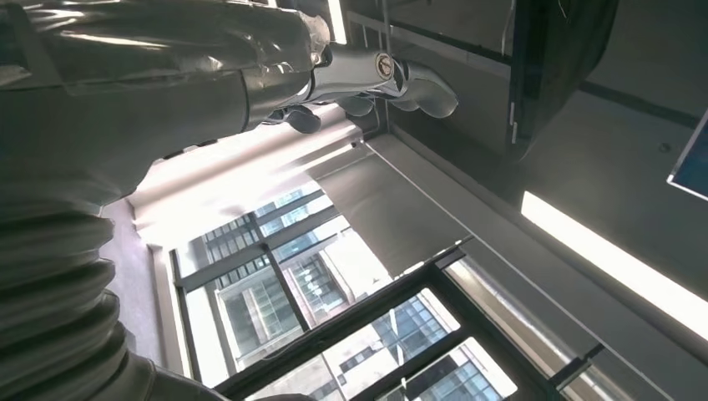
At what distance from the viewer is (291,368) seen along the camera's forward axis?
312.7cm
